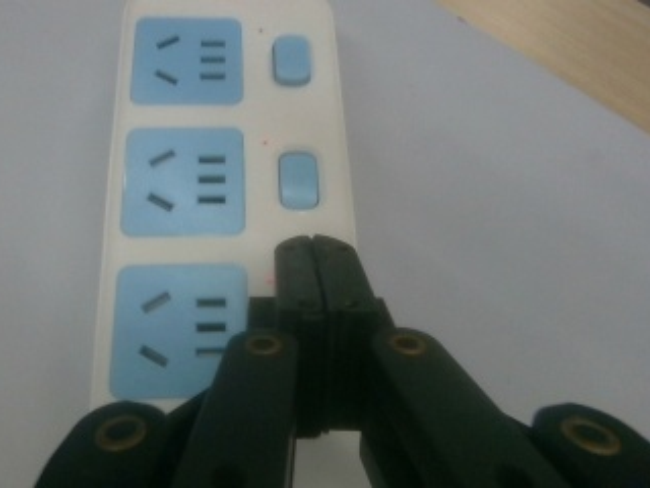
[request] The small blue switch at (x=297, y=163) — how wide is it in reality? Measure in inches. Number only.
[reply] 0.4
